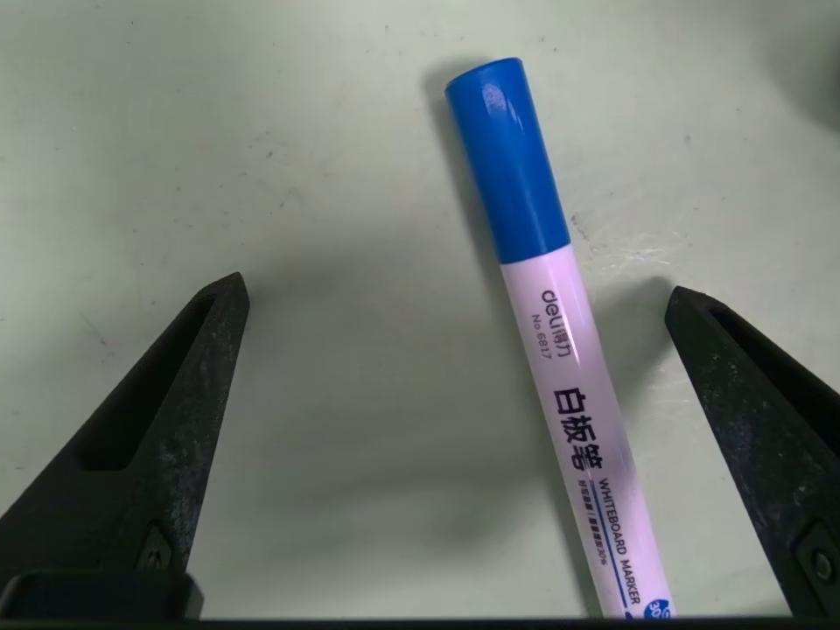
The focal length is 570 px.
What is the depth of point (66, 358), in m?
0.129
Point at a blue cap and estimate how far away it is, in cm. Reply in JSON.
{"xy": [488, 90], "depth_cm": 10.7}
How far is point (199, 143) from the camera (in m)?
0.122
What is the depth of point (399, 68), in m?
0.119
